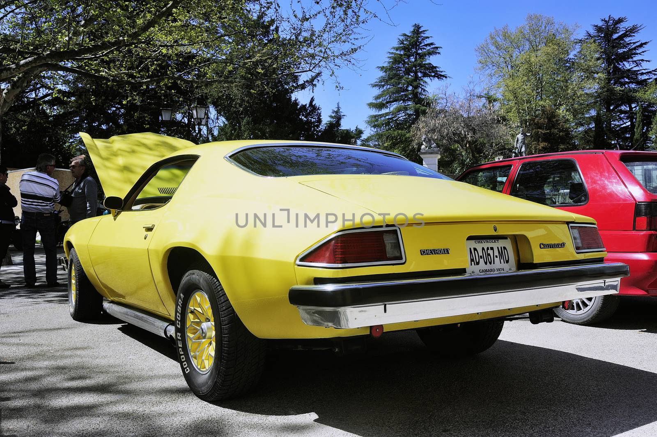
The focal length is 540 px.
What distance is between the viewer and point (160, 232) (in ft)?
11.0

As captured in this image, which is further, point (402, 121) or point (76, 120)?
point (402, 121)

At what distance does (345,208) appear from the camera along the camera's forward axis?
246cm

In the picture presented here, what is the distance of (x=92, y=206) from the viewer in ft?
26.3

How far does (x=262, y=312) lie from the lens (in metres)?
2.54

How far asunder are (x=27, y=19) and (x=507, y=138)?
3509 cm

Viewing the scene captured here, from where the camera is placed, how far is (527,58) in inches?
1587

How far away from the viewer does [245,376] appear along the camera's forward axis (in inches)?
111

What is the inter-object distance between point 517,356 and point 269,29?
11587 millimetres

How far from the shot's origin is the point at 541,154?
562 centimetres

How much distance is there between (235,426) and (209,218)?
1081mm

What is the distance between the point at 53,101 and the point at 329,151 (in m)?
27.6

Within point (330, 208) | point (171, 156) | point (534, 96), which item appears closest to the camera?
point (330, 208)

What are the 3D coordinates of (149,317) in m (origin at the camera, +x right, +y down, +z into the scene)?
(-1.26, 0.70, 3.77)

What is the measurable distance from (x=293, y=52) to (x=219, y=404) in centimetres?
1127

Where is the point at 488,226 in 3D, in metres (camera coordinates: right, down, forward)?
(0.80, 0.04, 2.71)

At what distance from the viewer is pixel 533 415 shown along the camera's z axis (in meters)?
2.73

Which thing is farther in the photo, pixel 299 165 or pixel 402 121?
pixel 402 121

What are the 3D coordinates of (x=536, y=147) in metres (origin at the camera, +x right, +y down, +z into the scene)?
(15.97, -5.47, 41.38)

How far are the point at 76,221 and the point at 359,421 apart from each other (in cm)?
690

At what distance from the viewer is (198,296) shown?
304 cm

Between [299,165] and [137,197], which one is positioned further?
[137,197]

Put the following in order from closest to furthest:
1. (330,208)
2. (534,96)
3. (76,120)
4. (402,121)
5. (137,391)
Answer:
1. (330,208)
2. (137,391)
3. (76,120)
4. (534,96)
5. (402,121)
